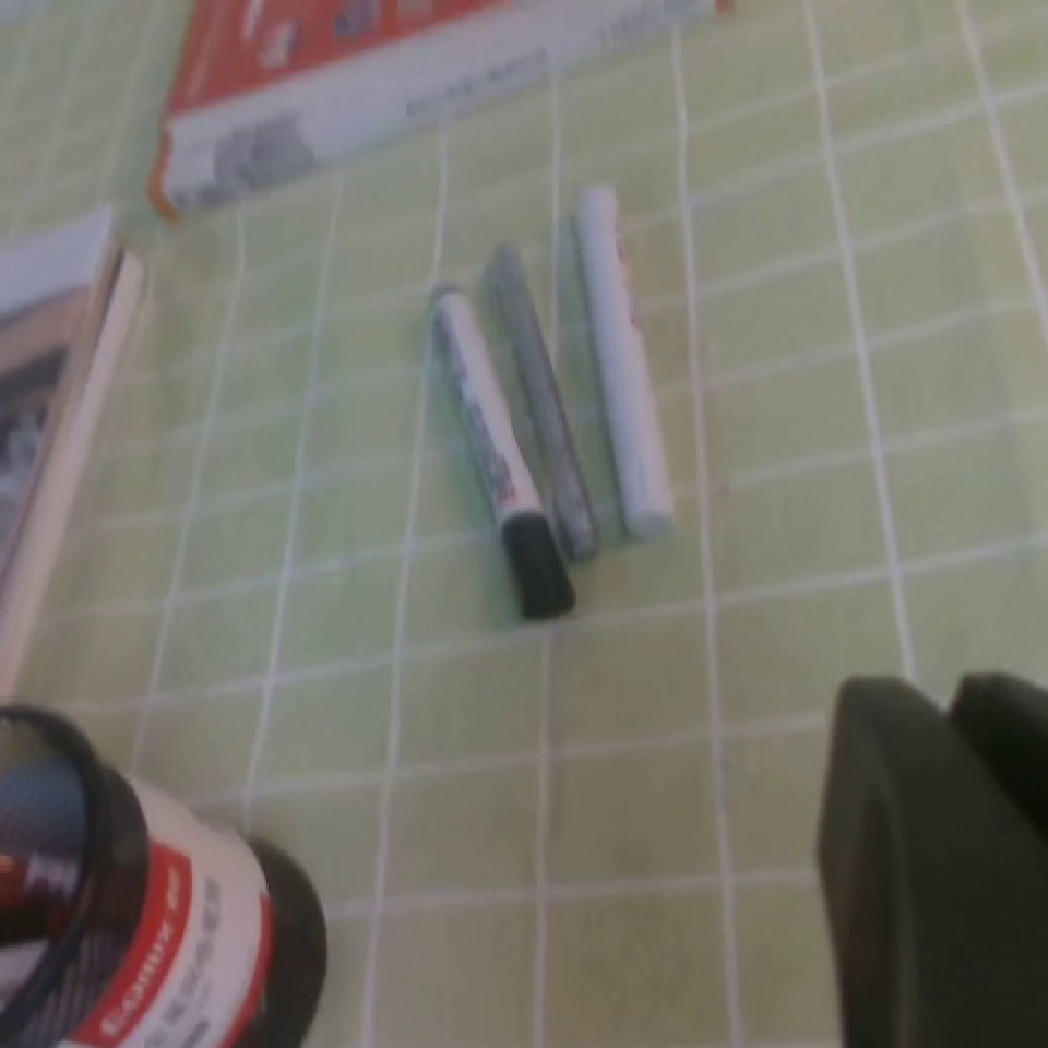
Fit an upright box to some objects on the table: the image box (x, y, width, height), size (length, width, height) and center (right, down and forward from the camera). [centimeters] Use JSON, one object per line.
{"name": "white marker", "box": [432, 286, 142, 334], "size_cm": [13.6, 1.5, 1.5], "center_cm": [-0.8, -2.5, 41.6]}

